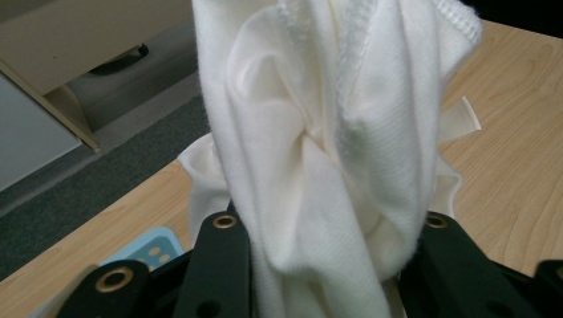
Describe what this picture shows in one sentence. A black gripper holds a bunched-up white cloth above a light wood-grain table, with a light blue item partly visible at the lower left and a dark grey floor beyond.
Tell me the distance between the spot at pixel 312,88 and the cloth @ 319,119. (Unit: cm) roughly 0.8 cm
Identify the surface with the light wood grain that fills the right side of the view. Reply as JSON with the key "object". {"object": "table"}
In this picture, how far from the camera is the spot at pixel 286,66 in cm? roughly 7.6 cm
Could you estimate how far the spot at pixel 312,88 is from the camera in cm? roughly 7.5 cm
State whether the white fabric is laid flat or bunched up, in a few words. Bunched up
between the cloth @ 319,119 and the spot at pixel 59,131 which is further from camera the spot at pixel 59,131
